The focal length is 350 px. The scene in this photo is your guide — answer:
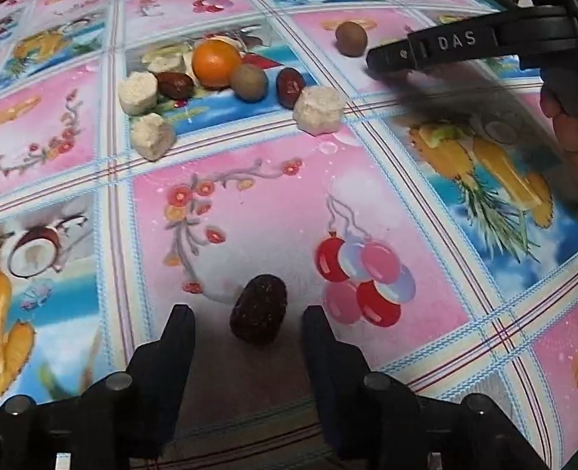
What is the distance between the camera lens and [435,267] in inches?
5.76

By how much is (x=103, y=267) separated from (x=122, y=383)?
8.4 centimetres

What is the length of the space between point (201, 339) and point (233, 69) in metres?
0.154

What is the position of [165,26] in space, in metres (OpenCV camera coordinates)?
(-0.107, -0.189, 0.264)

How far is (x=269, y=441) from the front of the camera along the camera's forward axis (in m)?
0.107

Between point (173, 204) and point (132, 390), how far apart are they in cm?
10.5

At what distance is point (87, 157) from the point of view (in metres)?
0.178

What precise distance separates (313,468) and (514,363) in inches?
3.60

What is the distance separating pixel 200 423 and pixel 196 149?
0.441 ft

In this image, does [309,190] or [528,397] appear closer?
[528,397]

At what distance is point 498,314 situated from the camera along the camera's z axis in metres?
0.133

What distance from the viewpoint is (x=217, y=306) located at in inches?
5.32

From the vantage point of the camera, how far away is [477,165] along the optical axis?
0.597ft

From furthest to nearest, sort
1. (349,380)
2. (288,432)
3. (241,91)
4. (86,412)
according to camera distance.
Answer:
1. (241,91)
2. (288,432)
3. (349,380)
4. (86,412)

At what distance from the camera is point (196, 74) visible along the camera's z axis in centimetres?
19.8

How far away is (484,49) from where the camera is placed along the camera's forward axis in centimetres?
11.6

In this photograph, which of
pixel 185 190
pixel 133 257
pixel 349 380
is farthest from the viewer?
pixel 185 190

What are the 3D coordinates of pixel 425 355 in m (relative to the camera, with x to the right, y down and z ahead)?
(0.054, 0.046, 0.125)

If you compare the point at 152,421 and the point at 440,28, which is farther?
the point at 440,28

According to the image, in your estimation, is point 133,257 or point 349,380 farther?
point 133,257

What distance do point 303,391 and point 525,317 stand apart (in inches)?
4.12

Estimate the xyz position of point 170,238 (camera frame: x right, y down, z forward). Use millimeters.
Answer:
(-52, 2, 151)

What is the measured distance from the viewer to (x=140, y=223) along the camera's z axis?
155 mm
